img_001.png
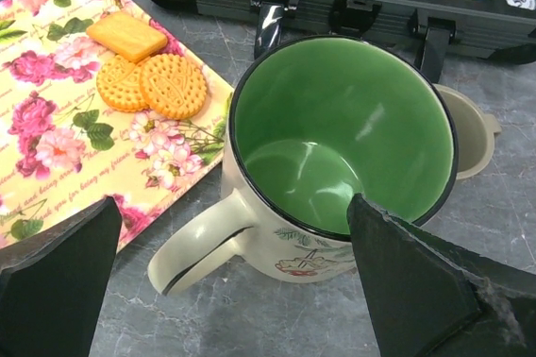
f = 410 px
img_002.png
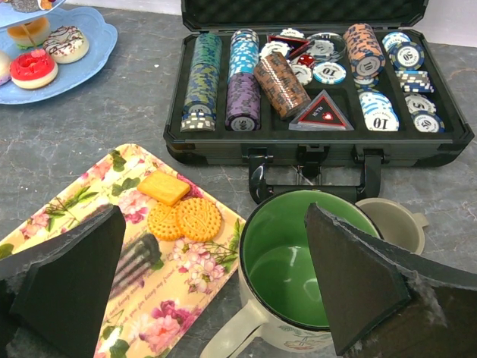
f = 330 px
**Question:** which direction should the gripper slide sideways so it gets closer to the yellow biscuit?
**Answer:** left

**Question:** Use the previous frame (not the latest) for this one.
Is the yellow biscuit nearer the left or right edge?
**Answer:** left

